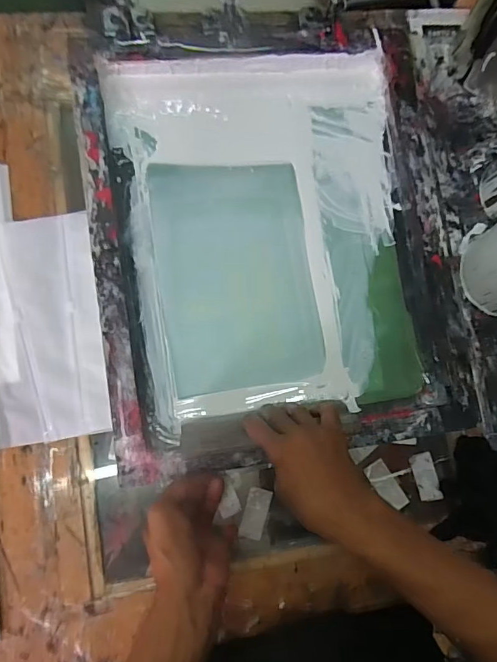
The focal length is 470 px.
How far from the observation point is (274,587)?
50.1cm

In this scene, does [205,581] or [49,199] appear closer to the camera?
[205,581]

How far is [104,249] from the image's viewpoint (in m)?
0.528

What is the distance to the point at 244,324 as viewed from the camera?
556 mm

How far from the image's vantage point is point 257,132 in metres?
0.604

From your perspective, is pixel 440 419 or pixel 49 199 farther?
pixel 49 199

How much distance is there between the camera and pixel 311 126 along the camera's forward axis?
23.78 inches

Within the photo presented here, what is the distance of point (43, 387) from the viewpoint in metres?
0.524

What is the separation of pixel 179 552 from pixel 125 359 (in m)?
0.214

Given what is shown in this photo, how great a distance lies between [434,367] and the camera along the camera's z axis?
545mm

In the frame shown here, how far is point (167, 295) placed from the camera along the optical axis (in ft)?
1.816

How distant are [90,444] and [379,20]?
25.62 inches

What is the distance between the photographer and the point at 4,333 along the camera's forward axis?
53.0 cm

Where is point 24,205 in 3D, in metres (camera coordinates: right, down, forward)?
(-0.251, -0.138, 0.566)

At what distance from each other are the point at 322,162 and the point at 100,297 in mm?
315

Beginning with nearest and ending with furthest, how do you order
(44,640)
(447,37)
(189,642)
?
(189,642) → (44,640) → (447,37)

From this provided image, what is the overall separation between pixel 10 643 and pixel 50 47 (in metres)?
0.665

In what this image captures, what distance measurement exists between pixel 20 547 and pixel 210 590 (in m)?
0.241

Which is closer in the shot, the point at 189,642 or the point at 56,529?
the point at 189,642

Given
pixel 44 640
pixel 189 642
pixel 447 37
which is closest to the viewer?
pixel 189 642

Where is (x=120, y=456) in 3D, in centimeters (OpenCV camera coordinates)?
(-13.1, 13.1, 48.2)

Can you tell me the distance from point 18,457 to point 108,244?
0.812 feet

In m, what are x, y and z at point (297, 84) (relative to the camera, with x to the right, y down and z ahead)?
(0.063, -0.301, 0.607)
